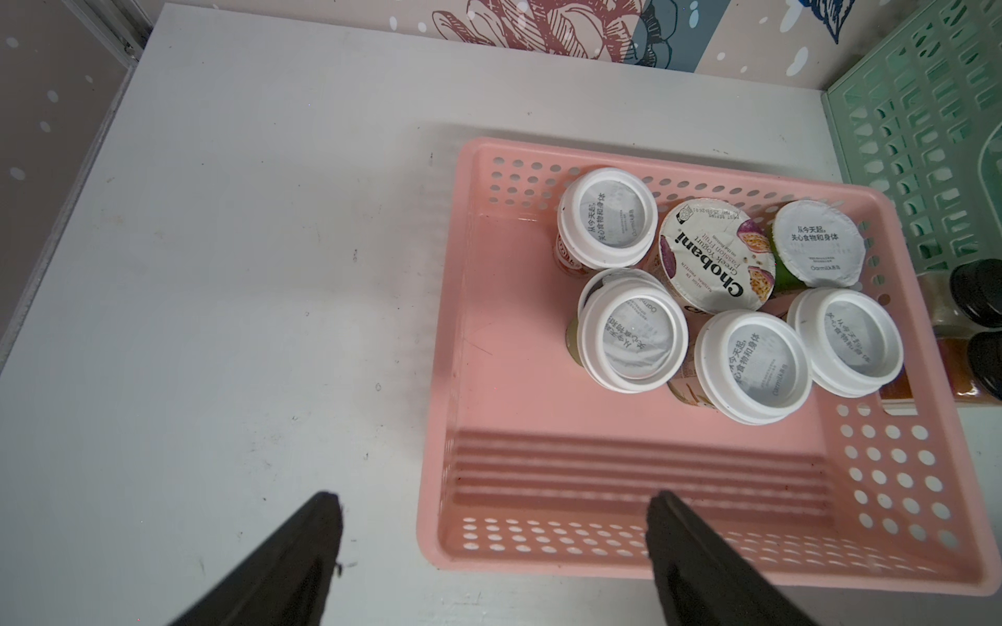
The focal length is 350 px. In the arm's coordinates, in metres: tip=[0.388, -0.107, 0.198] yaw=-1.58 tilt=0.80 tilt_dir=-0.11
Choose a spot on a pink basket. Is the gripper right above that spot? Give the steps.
Pink basket: at (520, 413)
Where the gripper would land: (470, 458)
Offset right in the picture: about 0.040 m
Offset up in the picture: about 0.031 m
Picture right, in the arm's axes = (cos(yaw), sin(yaw)) = (cos(-1.58), sin(-1.58)) = (-0.009, -1.000)
Picture up, in the arm's axes = (-sin(yaw), cos(yaw)) = (1.000, -0.009)
Move = offset right * picture right + offset up * picture up = 0.040 * (-0.009, -1.000) + 0.031 * (1.000, -0.009) = (0.031, -0.040) m
Goal = tip + move = (0.388, -0.107) + (0.031, -0.040) = (0.419, -0.147) m
Length of the move = sqrt(0.031^2 + (-0.040)^2) = 0.051 m
Lined up (within 0.02 m)? 0.051 >= 0.02, so no
